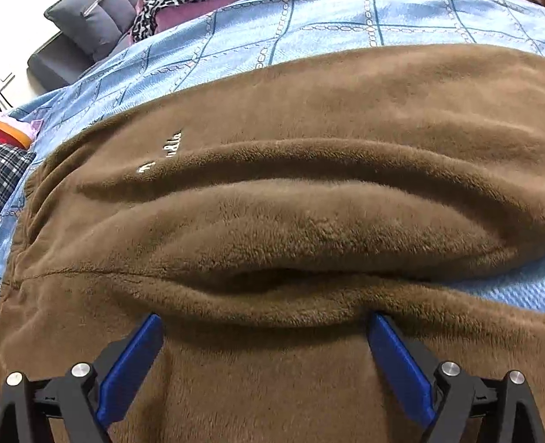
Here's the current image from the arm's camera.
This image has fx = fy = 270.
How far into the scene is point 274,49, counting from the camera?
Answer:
about 11.1 inches
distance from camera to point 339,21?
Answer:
about 11.0 inches
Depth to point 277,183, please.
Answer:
about 5.0 inches
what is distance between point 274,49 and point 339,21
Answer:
about 4.1 inches
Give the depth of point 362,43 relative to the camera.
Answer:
about 9.7 inches
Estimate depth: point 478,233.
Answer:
about 3.6 inches
